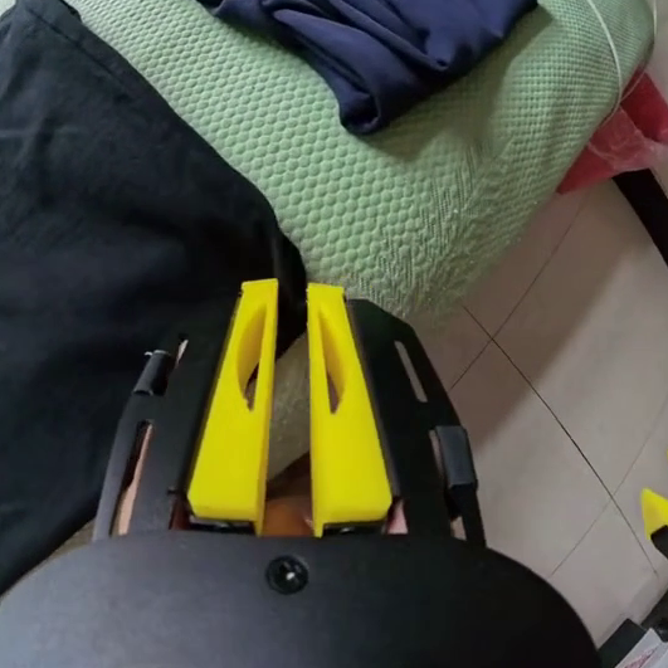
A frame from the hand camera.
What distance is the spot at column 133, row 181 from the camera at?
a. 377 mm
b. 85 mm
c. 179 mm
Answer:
c
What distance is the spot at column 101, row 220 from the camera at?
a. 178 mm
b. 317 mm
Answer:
a
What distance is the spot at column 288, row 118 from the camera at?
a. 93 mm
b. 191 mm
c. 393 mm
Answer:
b
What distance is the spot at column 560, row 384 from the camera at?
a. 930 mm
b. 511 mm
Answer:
a
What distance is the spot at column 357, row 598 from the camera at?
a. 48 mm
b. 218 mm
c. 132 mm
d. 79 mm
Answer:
a
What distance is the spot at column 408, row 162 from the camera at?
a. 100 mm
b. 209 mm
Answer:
b
